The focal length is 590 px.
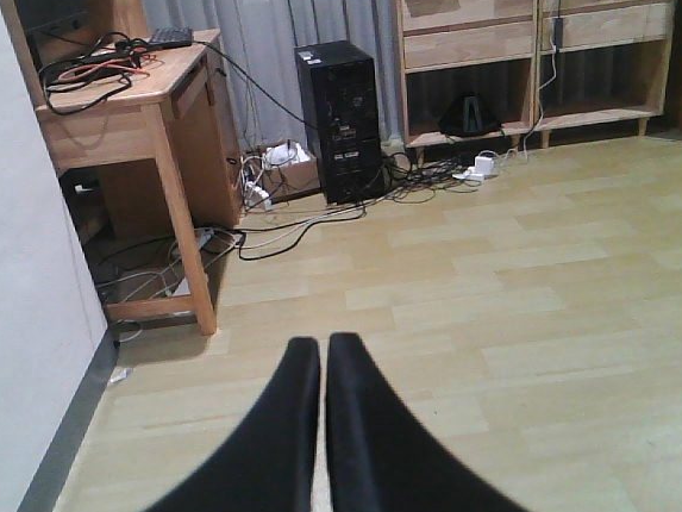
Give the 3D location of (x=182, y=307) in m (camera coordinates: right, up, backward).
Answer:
(-0.464, -0.152, -1.722)

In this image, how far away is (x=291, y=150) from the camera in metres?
2.613

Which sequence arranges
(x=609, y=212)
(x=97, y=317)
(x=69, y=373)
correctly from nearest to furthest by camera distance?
1. (x=69, y=373)
2. (x=97, y=317)
3. (x=609, y=212)

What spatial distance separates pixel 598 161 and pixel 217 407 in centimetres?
201.4

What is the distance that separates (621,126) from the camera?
293.4 centimetres

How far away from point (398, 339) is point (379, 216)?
92.0 centimetres

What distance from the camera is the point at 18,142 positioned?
1.272m

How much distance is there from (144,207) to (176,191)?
903mm

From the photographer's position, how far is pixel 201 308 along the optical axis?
1603 mm

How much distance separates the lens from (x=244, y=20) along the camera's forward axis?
2762 millimetres

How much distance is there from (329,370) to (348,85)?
227.3 centimetres

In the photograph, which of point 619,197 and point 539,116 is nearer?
point 619,197

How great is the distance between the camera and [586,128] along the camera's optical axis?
296.3 centimetres

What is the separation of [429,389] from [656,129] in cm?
220.2

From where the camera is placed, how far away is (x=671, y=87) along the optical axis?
9.202 feet

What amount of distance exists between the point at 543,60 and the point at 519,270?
120.9 cm

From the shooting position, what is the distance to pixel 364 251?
6.434 feet

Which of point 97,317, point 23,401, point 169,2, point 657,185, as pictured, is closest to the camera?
point 23,401

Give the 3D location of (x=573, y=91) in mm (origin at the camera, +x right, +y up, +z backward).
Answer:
(1183, 844, -3031)

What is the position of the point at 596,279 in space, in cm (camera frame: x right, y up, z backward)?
(76.3, -6.8, -180.2)

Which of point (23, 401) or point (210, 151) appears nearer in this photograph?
point (23, 401)

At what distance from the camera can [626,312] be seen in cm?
164.9
